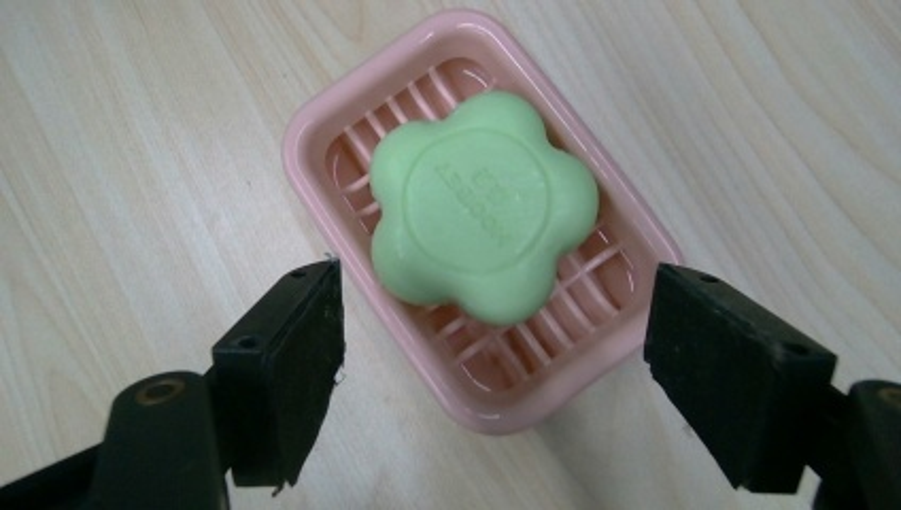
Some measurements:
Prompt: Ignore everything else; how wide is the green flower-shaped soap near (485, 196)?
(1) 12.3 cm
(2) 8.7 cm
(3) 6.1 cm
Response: (3)

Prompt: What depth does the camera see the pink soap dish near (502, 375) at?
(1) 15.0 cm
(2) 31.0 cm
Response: (1)

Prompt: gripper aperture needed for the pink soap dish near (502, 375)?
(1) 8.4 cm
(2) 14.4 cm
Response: (1)

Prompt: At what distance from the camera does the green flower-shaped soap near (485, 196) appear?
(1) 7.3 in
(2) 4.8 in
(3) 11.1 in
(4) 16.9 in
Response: (2)

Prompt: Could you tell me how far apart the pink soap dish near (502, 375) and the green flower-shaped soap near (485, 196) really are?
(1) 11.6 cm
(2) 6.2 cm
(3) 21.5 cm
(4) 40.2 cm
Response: (2)

